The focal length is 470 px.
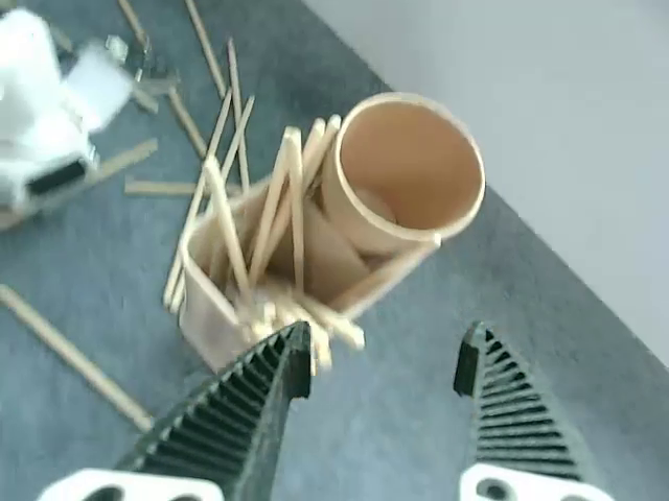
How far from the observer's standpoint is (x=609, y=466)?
41.0cm

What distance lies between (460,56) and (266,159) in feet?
0.603

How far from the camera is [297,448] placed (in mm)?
331

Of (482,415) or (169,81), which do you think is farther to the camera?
(169,81)

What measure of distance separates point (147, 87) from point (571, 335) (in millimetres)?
441

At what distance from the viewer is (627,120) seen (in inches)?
13.42

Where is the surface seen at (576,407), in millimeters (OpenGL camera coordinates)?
(204, -139, -420)

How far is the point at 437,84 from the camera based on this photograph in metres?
0.424

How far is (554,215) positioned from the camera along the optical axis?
43.8 centimetres

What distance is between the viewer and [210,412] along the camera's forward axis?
3.58 inches

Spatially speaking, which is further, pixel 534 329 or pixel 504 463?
pixel 534 329

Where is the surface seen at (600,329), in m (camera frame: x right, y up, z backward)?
(0.248, -0.076, -0.462)

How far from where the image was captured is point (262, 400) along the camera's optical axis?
9.9 cm

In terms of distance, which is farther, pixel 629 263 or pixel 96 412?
pixel 629 263

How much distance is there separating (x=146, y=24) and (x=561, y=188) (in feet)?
1.301

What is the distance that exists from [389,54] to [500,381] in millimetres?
395

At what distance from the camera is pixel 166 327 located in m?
0.333
